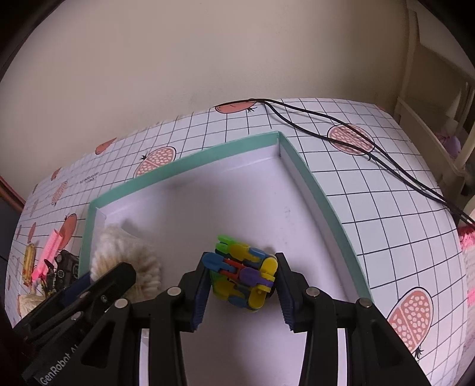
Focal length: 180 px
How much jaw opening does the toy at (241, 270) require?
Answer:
4.3 centimetres
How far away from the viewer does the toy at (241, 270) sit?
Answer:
9.4 centimetres
